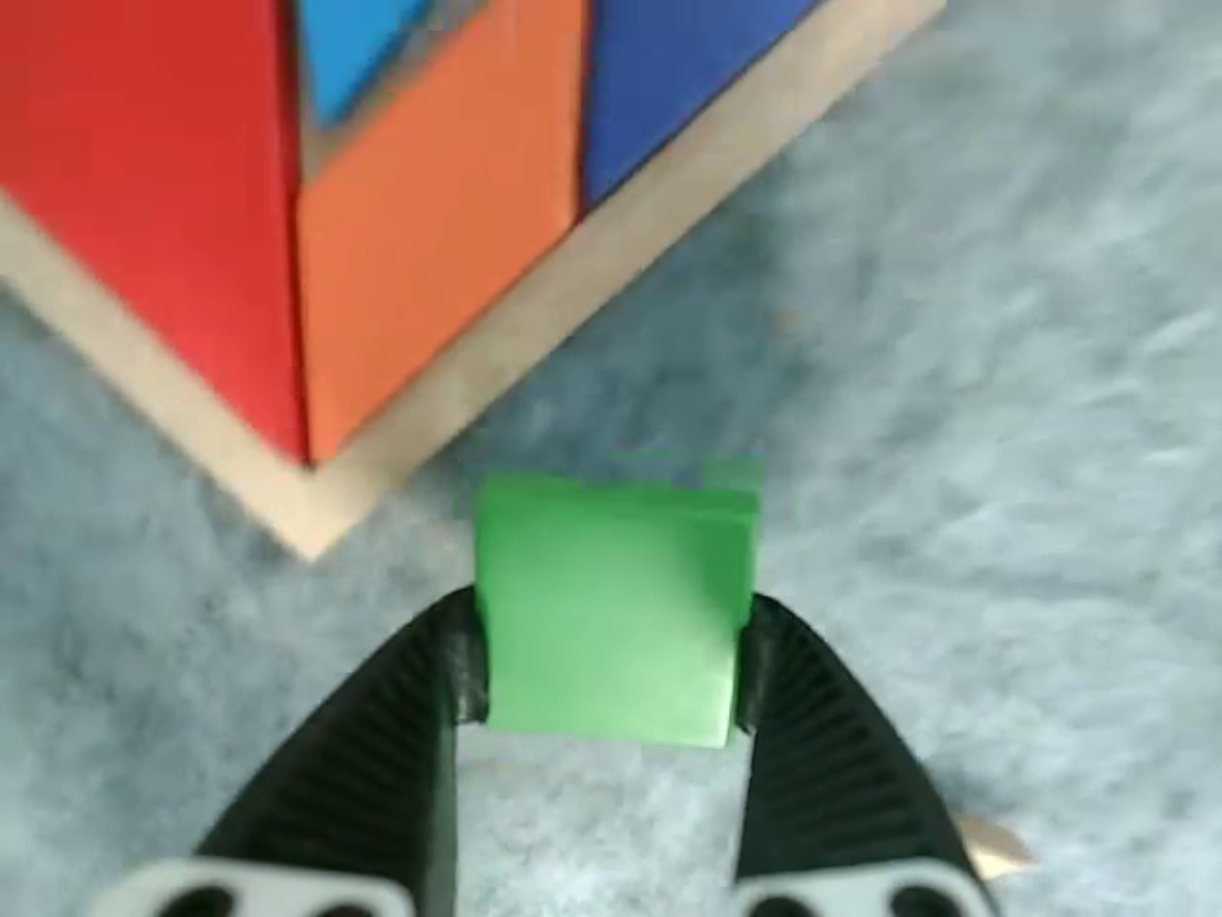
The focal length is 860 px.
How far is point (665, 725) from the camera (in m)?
0.116
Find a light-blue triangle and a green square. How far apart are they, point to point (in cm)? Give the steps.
Light-blue triangle: at (354, 37), depth ≈ 10.3 cm
Green square: at (613, 591), depth ≈ 11.2 cm
Difference across the image ≈ 7.4 cm
Depth difference = 11.2 − 10.3 = 0.9 cm
Total distance = √(difference across the image² + depth difference²) = √(7.4² + 0.9²) = 7.5 cm
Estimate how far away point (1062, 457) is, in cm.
13.1
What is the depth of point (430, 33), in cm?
10.4
